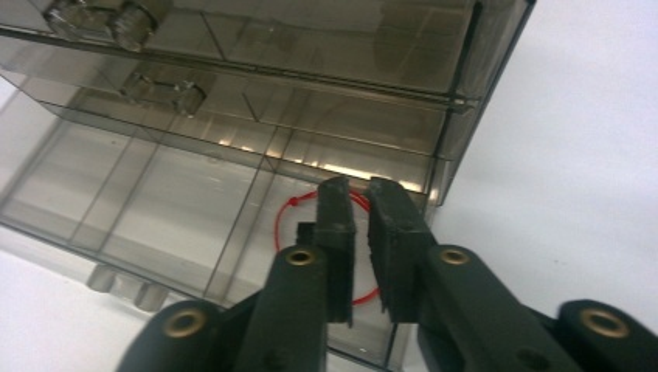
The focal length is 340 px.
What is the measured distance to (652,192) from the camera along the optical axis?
144 mm

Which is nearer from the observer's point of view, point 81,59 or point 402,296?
point 402,296

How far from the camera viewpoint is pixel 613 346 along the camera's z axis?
0.05 metres

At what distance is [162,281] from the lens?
6.05 inches

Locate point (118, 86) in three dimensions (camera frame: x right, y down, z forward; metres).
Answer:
(-0.093, -0.044, 0.149)

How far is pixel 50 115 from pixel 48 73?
0.06 meters

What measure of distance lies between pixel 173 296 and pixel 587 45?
0.25 metres

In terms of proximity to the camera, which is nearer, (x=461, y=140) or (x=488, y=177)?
(x=461, y=140)

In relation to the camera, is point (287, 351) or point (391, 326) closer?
point (287, 351)

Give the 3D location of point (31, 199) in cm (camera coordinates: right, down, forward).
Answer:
(-16.3, 0.8, 18.4)

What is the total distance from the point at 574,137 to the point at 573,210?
0.127 ft

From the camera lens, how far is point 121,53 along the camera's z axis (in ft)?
0.41

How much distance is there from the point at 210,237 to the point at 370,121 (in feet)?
0.32

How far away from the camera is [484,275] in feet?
0.21

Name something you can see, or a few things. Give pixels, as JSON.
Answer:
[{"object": "red rubber band", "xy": [287, 214]}]

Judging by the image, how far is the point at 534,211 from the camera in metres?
0.15

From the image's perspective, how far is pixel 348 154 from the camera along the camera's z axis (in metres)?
0.17

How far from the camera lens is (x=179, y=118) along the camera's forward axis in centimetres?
18.2
